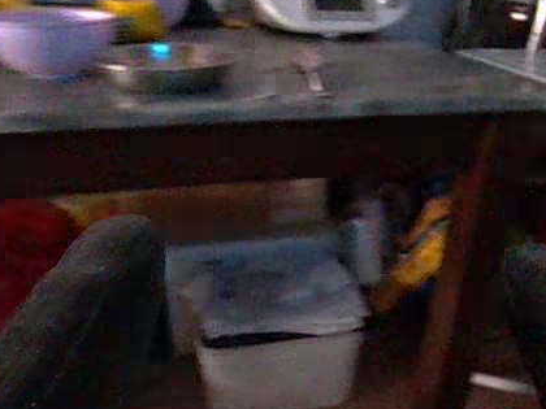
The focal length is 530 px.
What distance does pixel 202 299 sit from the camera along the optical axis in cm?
101.0

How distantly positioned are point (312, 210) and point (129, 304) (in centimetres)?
107.5

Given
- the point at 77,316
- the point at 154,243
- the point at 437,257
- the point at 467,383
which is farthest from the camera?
the point at 437,257

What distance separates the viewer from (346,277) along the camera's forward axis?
1.052 m

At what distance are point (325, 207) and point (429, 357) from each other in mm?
441

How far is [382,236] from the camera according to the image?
105.9 centimetres

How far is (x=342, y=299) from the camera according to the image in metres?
1.001

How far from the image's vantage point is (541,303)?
0.084m

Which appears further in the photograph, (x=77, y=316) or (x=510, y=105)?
(x=510, y=105)

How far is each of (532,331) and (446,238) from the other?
26.64 inches

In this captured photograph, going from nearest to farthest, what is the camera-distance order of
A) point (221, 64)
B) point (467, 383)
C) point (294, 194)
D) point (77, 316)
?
point (77, 316)
point (221, 64)
point (467, 383)
point (294, 194)

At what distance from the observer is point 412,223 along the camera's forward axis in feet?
3.369

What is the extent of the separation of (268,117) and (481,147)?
0.868ft

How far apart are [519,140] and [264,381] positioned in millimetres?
667

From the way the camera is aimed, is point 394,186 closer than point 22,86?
No

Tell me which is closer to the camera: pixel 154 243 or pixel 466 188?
pixel 154 243

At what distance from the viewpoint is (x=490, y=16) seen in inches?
39.90

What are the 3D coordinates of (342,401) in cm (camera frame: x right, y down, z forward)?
(14.6, 41.7, 109.5)

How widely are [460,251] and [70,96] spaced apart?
1.676 feet

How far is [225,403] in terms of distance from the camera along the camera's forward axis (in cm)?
104.3

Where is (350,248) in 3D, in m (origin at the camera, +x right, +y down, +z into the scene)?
(0.158, 0.091, 1.069)

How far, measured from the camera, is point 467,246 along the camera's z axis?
27.03 inches

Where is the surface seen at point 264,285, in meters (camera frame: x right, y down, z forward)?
(-0.016, 0.160, 1.044)
